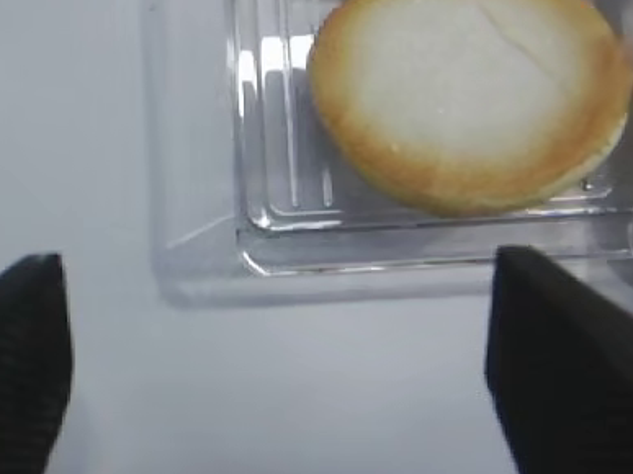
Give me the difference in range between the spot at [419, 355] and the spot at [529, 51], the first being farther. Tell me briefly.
Approximately 43 mm.
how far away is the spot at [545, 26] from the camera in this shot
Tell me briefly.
Approximately 246 mm.
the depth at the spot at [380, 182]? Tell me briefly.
232 mm from the camera.
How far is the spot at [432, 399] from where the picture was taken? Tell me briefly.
I'd estimate 284 mm.
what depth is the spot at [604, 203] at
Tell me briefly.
Approximately 283 mm.
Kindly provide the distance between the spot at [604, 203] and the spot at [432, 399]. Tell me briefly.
Roughly 89 mm in a straight line.
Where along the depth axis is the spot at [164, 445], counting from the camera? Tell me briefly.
I'd estimate 284 mm.
